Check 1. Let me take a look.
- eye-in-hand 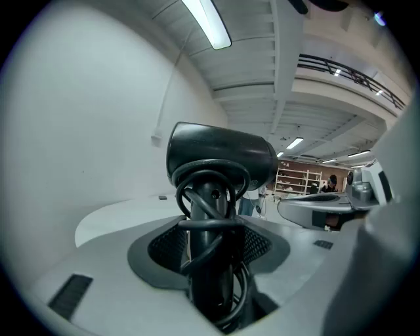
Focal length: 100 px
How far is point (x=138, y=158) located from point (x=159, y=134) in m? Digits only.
0.283

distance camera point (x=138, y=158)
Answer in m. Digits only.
0.702

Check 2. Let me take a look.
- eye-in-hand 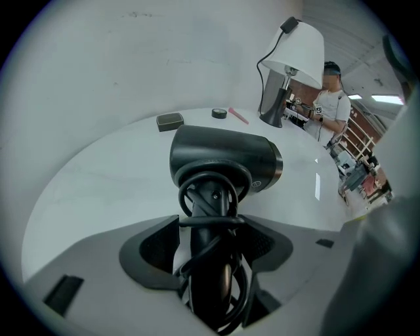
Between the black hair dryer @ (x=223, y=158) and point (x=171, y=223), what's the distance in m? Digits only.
0.083

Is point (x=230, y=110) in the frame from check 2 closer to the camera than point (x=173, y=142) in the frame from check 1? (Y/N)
N.

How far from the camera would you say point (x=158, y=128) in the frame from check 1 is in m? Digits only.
0.780

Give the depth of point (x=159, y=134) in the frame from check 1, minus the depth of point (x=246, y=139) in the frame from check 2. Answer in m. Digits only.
0.715

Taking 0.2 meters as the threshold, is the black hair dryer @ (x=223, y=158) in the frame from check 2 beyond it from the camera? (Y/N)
N.

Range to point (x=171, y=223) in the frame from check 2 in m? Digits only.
0.084

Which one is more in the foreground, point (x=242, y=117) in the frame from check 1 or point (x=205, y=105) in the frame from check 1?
point (x=205, y=105) in the frame from check 1

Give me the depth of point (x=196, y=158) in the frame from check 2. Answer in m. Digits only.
0.099

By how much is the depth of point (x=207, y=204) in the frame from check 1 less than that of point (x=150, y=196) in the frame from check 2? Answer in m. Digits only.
0.035

